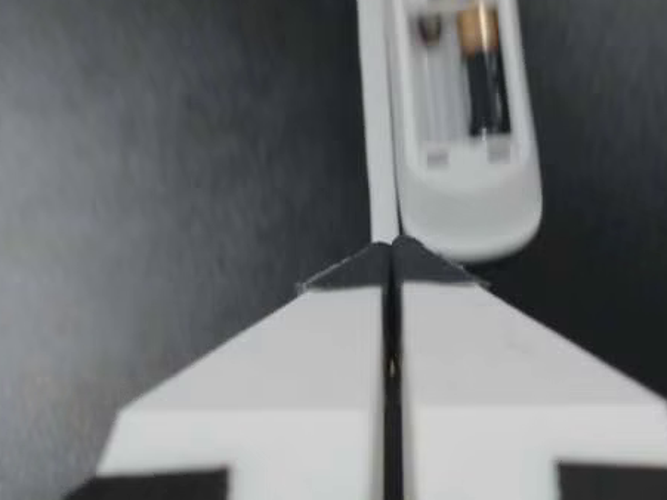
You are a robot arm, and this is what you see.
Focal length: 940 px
How far into the scene is the remote, counting from the camera in metres? Not visible? Then just say missing.
0.302 m
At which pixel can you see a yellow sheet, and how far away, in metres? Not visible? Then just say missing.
missing
